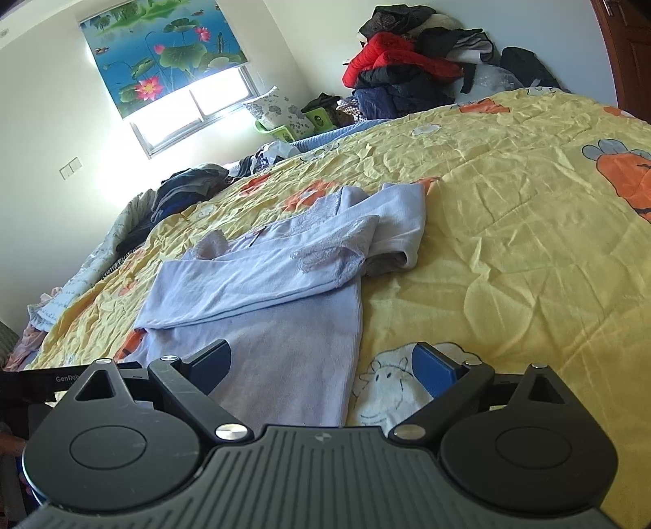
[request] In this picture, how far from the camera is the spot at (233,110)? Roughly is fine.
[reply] 230 centimetres
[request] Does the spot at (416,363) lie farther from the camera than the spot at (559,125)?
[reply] nope
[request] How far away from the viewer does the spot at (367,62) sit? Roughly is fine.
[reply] 138 centimetres
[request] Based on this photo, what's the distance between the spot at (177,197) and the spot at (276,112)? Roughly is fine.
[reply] 162 centimetres
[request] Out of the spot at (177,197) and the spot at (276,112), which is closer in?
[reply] the spot at (177,197)
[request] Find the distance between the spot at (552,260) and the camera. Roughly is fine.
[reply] 16 centimetres
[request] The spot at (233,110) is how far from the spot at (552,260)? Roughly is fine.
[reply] 272 centimetres
